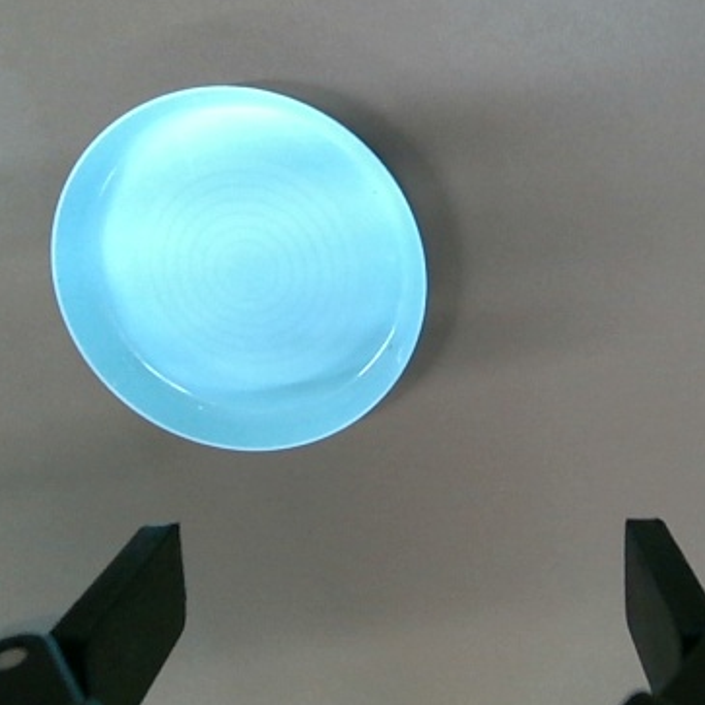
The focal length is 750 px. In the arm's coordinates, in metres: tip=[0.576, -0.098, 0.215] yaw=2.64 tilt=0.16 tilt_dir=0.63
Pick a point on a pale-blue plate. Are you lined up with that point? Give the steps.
Pale-blue plate: pixel (239, 267)
Going straight down, the gripper lands at: (456, 267)
Error right in the picture ≈ -0.111 m
Error up in the picture ≈ -0.001 m
Picture right, in the arm's axes = (cos(yaw), sin(yaw)) = (cos(2.64), sin(2.64)) = (-0.877, 0.481)
Picture up, in the arm's axes = (-sin(yaw), cos(yaw)) = (-0.481, -0.877)
Move = error right × picture right + error up × picture up = -0.111 × (-0.877, 0.481) + (-0.001) × (-0.481, -0.877) = (0.098, -0.053) m
Target = tip + move = (0.576, -0.098) + (0.098, -0.053) = (0.674, -0.151) m
Length of the move = √(0.098² + (-0.053)²) = 0.111 m
Lined up (within 0.02 m)? 0.111 ≥ 0.02, so no
